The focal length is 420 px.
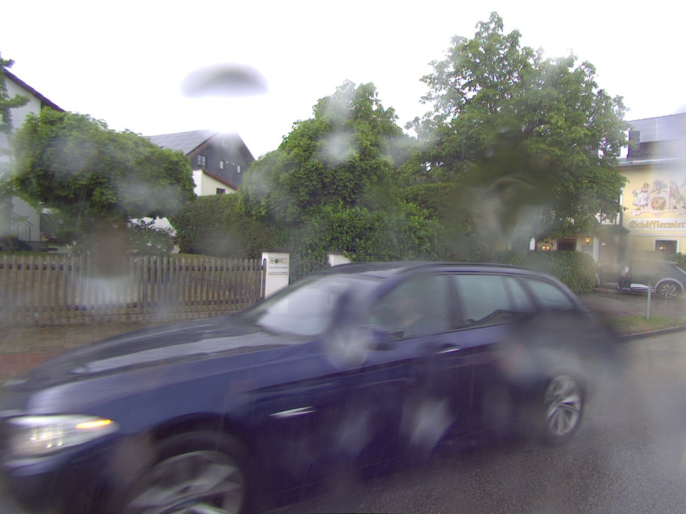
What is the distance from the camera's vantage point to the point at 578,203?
13342 mm

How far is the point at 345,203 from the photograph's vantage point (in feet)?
32.2

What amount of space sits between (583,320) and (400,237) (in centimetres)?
701

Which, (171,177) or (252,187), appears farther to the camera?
(171,177)

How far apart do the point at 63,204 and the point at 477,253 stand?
11.4 m

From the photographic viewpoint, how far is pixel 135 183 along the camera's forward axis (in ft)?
34.5

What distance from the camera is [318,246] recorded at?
32.0 feet

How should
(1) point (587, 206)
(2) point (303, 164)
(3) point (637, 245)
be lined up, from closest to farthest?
(2) point (303, 164), (1) point (587, 206), (3) point (637, 245)

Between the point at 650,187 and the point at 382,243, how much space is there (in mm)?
21718

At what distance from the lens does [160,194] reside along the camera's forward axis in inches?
431

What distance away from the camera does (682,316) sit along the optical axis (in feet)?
36.5

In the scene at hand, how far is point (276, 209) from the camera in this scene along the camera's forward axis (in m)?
9.79

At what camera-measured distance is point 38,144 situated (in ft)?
32.3

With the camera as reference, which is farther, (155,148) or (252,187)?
(155,148)

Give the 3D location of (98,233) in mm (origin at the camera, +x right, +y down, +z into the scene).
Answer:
(-7184, -665, 12691)

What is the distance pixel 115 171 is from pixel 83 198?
4.71 ft

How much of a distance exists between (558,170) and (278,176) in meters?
8.66

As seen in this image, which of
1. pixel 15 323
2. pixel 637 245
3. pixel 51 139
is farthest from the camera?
pixel 637 245

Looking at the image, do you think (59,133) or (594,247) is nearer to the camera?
(59,133)

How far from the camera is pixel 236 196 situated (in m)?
10.8

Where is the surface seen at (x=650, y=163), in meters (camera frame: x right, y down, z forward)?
(17.63, -5.15, 23.67)

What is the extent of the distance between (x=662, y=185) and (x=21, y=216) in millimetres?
30706

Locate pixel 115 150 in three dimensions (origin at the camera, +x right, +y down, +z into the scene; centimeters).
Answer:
(-539, -243, 1021)
